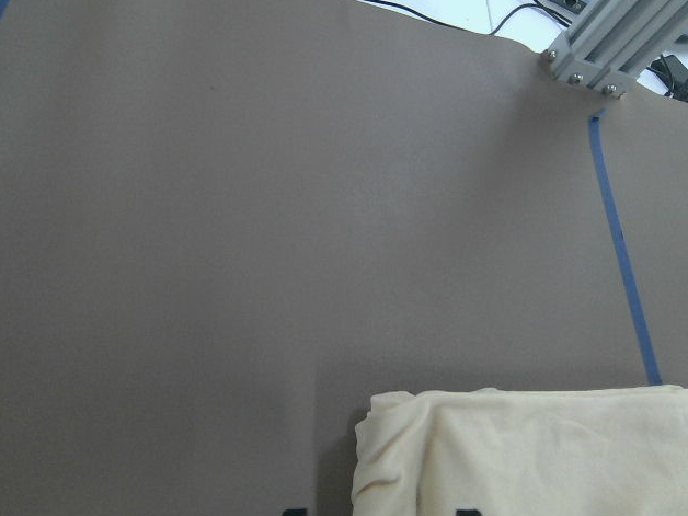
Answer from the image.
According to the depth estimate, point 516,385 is 27 centimetres from the camera.
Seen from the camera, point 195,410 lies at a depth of 22 centimetres.
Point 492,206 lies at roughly 32 centimetres from the camera.
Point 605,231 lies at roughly 35 centimetres from the camera.
